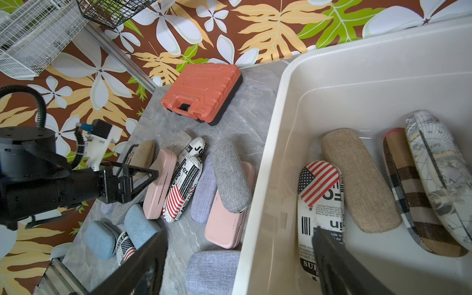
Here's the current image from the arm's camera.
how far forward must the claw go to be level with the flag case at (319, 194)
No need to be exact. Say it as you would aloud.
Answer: five inches
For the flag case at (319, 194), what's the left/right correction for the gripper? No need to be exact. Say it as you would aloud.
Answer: right five inches
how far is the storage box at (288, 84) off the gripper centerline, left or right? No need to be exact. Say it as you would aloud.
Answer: right three inches
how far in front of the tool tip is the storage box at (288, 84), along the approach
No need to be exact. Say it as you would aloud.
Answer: seven inches
